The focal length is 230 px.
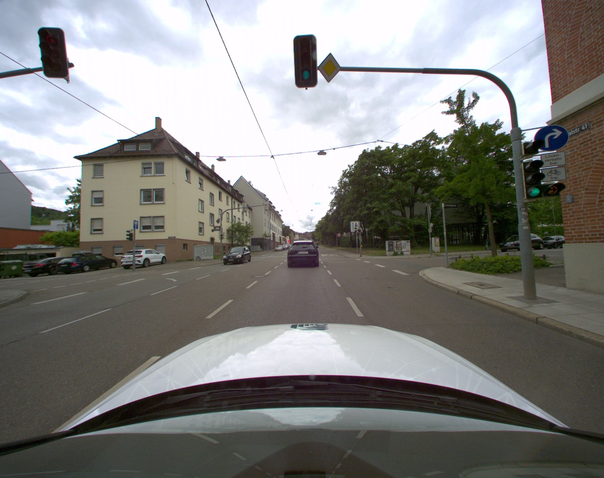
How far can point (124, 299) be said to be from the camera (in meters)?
6.89

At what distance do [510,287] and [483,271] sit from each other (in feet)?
8.20

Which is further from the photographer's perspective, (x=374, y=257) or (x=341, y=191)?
(x=341, y=191)

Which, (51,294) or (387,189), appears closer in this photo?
(51,294)

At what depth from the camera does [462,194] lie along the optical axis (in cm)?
1131

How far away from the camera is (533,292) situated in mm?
4990

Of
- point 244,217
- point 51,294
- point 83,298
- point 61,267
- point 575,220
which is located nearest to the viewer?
point 575,220

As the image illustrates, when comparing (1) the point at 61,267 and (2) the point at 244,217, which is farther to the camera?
(2) the point at 244,217

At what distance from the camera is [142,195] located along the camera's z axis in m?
24.1

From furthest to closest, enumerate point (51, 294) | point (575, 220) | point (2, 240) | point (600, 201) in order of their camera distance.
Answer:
point (2, 240)
point (51, 294)
point (575, 220)
point (600, 201)

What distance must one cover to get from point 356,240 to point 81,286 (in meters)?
42.1

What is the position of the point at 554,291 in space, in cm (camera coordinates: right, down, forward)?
(587, 126, 535)

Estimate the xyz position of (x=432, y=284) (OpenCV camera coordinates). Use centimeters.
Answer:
(412, 153, 740)

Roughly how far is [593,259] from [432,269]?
16.2ft

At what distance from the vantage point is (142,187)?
23661 mm

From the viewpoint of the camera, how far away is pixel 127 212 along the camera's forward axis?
23.5 metres

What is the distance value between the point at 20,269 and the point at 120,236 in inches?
284

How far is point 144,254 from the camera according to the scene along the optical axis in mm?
19175

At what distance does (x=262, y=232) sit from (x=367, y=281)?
48.0m

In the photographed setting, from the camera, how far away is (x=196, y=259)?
23850 millimetres

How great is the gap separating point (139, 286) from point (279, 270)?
633cm

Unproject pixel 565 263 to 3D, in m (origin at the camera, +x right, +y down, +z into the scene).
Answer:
(6.42, 0.64, 5.61)

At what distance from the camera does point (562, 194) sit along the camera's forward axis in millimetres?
5640
